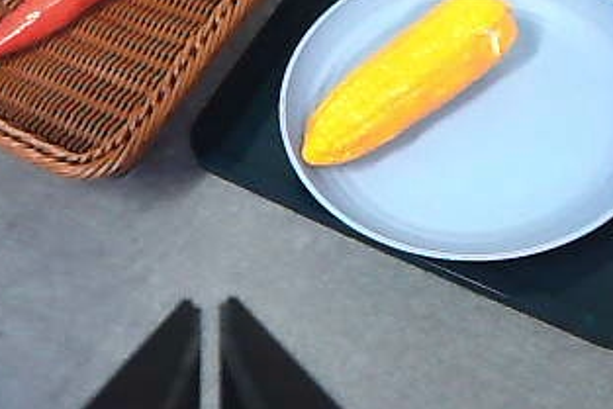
> From the camera, how far is the blue plate located at (541, 155)? Tell me briefly.
Roughly 45.8 centimetres.
> Planning a pinch grasp on the yellow-orange corn located at (410, 75): how wide is it? Tell me briefly.
Maybe 4.4 centimetres.
> Could you estimate how far the brown wicker basket located at (61, 87) is from the camera? Tell me briefly.
I'd estimate 56.3 centimetres.
> Can u tell how long the yellow-orange corn located at (410, 75) is
Tell me briefly.
About 13.5 centimetres.
